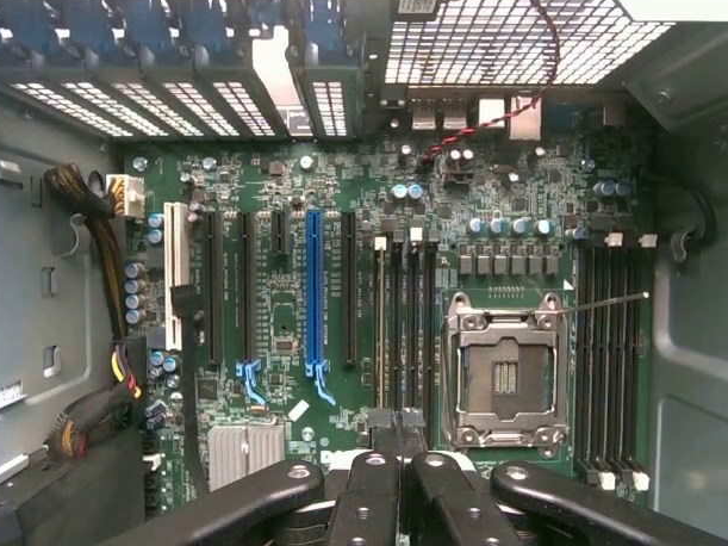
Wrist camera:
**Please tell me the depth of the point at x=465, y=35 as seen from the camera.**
Approx. 19.5 centimeters.

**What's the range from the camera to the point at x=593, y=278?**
Approx. 28.9 centimeters.

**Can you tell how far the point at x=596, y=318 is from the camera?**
Approx. 28.8 centimeters.

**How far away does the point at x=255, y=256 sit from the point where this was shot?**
Approx. 28.8 centimeters.

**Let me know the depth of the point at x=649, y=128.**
Approx. 28.6 centimeters.

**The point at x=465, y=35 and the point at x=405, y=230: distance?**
Approx. 11.9 centimeters.

